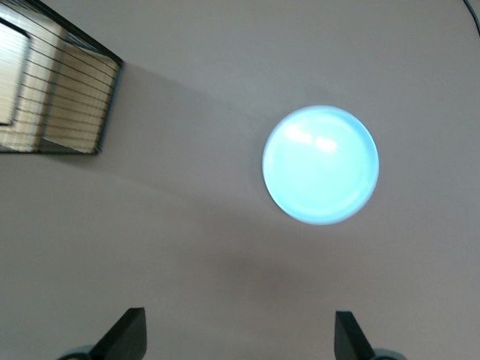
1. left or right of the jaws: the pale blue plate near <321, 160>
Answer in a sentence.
With the gripper as reference, the pale blue plate near <321, 160> sits to the right.
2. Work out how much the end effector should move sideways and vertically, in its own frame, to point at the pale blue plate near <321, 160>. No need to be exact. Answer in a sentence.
The sideways and vertical offset from the gripper's axis to the pale blue plate near <321, 160> is 4 inches to the right and 3 inches up.
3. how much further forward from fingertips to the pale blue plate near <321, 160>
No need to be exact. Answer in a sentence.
The gripper's remaining advance to be level with the pale blue plate near <321, 160> is 15 inches.
